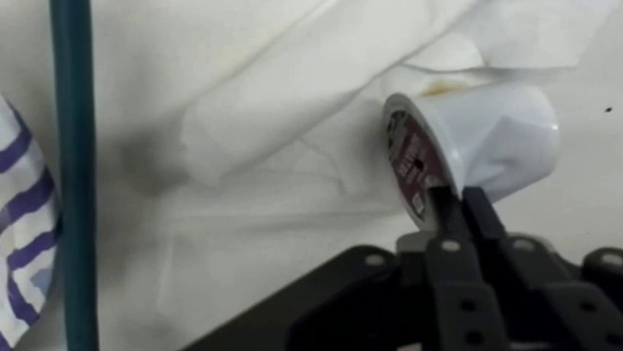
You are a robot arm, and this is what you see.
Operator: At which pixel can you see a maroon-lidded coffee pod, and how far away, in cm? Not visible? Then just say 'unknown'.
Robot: (502, 137), 16.1 centimeters
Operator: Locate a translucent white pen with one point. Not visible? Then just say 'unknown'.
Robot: unknown
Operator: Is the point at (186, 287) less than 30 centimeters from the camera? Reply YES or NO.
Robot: YES
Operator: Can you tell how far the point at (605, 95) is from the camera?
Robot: 21.0 centimeters
